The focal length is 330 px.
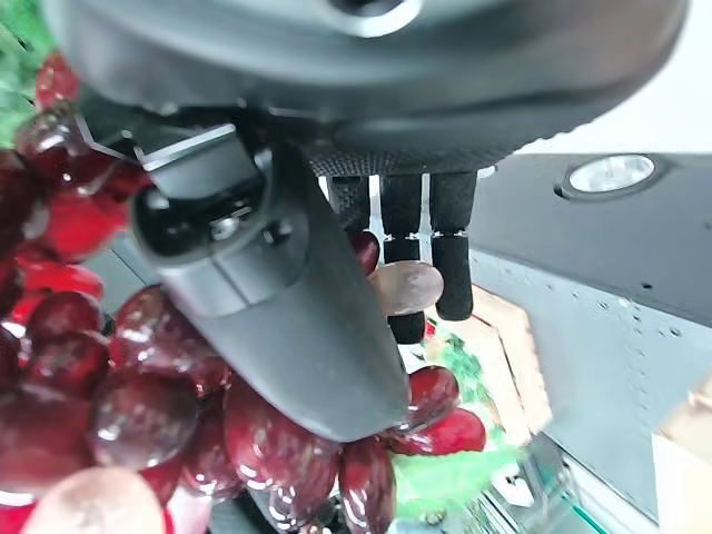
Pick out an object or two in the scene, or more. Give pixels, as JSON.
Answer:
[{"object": "grapes", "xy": [135, 413]}]

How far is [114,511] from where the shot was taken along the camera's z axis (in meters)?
0.075

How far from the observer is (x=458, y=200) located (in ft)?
0.451

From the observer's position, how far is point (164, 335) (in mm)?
77

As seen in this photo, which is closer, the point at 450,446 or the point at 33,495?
the point at 33,495

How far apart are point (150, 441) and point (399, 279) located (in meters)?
0.083

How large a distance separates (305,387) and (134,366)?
0.044m

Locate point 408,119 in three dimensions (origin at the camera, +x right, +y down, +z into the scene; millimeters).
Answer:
(9, -26, 55)

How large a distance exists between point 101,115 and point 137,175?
40mm

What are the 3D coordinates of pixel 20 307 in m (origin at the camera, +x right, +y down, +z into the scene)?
(-0.087, 0.008, 0.087)

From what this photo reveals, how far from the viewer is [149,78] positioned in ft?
0.150

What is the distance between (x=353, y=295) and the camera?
6.9 cm

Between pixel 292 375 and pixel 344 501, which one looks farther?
pixel 344 501

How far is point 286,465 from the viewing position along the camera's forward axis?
0.268ft

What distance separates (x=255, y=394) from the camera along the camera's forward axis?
0.272 feet

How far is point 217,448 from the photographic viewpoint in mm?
86

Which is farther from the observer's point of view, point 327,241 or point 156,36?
point 327,241

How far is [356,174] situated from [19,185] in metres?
0.082
